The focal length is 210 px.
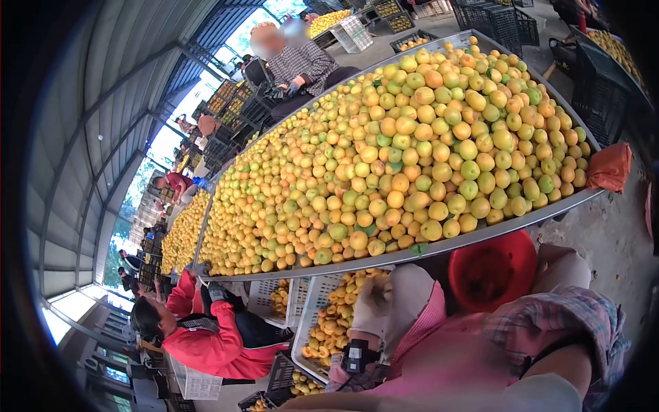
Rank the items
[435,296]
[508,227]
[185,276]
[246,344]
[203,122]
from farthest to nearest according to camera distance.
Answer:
1. [203,122]
2. [185,276]
3. [246,344]
4. [435,296]
5. [508,227]

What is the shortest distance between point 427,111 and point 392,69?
18.4cm

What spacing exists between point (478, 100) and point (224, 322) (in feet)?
3.98

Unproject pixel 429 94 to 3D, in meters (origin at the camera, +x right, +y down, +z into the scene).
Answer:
(0.206, -0.282, 0.438)

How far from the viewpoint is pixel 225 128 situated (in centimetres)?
254.0

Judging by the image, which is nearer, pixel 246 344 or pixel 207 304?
pixel 246 344

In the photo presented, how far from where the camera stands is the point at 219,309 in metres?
0.76

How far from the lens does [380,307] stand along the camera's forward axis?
0.43 m

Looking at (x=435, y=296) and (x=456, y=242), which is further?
(x=435, y=296)

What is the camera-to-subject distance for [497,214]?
1.309ft

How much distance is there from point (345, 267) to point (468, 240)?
1.083 ft

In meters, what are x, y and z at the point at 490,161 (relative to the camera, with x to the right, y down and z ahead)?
(0.340, -0.108, 0.404)

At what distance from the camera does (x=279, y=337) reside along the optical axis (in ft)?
3.22

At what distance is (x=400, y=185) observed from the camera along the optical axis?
539 mm

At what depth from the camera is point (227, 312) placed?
2.510 feet

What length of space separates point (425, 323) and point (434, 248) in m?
0.18

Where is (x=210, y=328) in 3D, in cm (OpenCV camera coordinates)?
(-69.5, 61.3, 77.6)

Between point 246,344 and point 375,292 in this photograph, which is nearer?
point 375,292

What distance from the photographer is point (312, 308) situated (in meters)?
0.81

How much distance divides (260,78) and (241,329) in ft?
10.26

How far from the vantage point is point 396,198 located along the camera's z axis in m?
0.54

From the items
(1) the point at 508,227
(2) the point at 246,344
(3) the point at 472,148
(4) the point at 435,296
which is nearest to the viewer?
(1) the point at 508,227

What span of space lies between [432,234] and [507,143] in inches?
11.27
